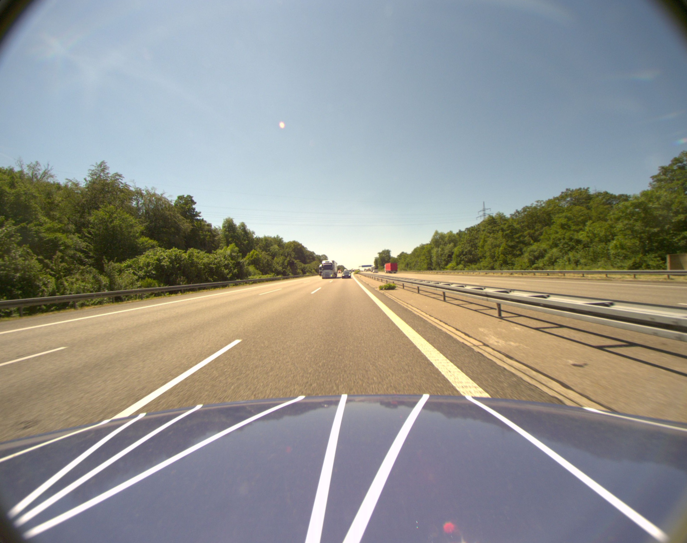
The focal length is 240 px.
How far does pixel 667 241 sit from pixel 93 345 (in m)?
38.0

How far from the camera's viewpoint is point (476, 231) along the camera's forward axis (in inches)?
2063

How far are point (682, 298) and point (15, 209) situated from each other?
4827 centimetres

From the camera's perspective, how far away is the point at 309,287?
25.0 m

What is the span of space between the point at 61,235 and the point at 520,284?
147 feet

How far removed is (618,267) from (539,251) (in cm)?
1030

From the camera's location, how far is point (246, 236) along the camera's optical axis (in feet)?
250

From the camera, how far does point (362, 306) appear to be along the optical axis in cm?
1116

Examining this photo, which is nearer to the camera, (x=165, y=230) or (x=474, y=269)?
(x=474, y=269)

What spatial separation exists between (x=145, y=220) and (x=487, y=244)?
69.2 meters

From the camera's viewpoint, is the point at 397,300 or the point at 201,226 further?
the point at 201,226

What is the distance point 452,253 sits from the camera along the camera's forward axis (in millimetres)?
59600

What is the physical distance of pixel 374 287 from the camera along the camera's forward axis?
22.3 m

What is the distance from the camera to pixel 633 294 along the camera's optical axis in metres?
11.3

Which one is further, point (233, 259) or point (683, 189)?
point (233, 259)

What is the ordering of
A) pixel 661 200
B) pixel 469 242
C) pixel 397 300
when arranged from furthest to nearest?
1. pixel 469 242
2. pixel 661 200
3. pixel 397 300

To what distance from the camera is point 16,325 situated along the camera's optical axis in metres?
9.02

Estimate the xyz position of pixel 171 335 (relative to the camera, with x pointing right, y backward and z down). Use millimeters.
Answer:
(-4806, -6683, 1695)

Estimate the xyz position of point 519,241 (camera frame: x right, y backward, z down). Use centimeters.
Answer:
(3420, -4729, -629)

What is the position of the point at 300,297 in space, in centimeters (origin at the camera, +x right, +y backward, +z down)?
(-278, -1520, 148)

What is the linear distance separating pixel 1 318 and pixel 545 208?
253 feet

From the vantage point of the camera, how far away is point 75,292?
15.7 m

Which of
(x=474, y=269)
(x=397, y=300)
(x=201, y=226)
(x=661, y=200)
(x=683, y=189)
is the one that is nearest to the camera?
(x=397, y=300)
